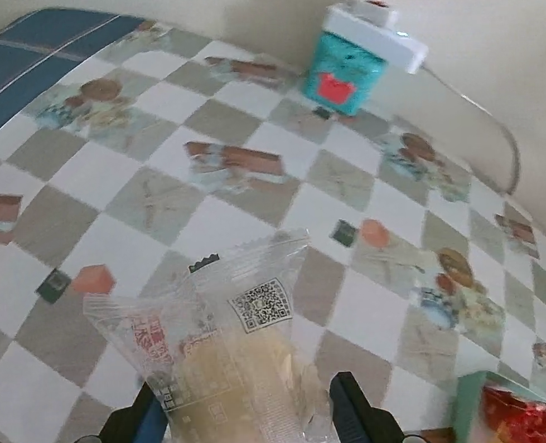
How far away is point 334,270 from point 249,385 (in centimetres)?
19.8

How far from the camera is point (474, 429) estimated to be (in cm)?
22.8

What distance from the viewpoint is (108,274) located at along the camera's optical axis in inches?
9.01

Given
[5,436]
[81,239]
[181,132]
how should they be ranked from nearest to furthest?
1. [5,436]
2. [81,239]
3. [181,132]

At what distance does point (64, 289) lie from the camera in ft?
0.698

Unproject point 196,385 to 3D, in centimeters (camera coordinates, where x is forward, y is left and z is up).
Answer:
(9.2, 2.3, -4.8)

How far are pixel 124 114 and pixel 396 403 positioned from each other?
371 millimetres

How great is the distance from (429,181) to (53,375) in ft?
1.409

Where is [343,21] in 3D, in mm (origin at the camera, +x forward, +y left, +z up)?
(334, -81, 229)

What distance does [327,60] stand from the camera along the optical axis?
1.187 feet

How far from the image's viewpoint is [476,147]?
0.432 meters

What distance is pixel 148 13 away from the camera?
17.76 inches

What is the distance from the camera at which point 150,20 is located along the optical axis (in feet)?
1.462

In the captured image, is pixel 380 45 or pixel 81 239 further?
pixel 380 45

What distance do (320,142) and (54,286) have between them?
0.294 m

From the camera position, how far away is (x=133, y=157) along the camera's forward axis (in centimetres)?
29.4

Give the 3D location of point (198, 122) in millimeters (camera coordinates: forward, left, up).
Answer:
(340, 74, 104)

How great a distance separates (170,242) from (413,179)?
284mm

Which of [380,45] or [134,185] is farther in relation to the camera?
[380,45]

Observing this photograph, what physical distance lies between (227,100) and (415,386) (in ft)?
1.134

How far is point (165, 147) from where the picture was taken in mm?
310

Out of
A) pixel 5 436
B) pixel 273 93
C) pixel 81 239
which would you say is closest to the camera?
pixel 5 436

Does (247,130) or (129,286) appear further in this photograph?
(247,130)
